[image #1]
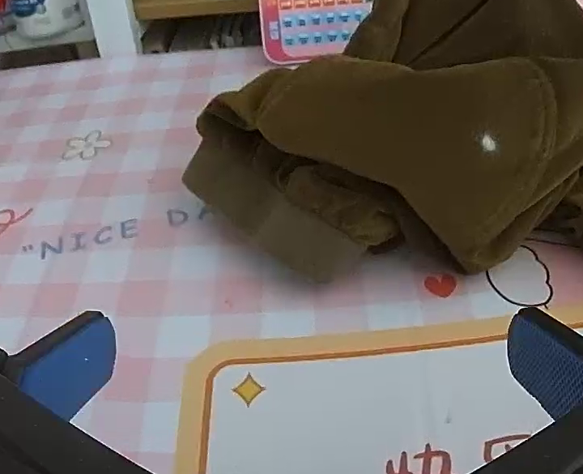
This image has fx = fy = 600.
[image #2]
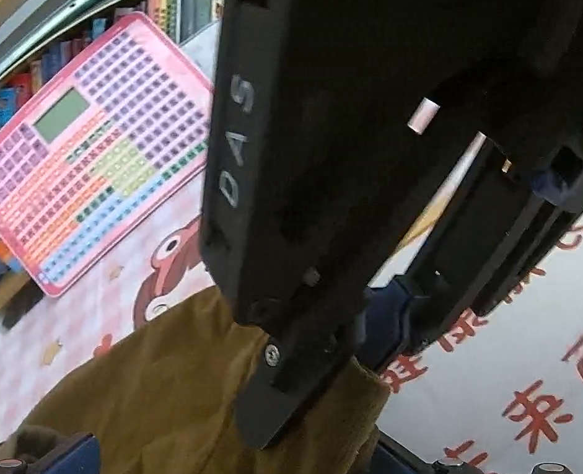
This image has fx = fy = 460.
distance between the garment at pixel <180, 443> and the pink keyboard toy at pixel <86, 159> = 0.395 metres.
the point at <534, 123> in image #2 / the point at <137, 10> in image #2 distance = 0.579 metres.
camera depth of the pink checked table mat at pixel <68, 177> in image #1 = 0.405 metres.
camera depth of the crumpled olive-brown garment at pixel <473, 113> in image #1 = 0.264 metres.
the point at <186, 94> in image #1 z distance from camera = 0.478 metres.
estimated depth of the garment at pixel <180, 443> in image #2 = 0.213 metres.
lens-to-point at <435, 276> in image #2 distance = 0.122 metres.
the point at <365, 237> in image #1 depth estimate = 0.284 metres.
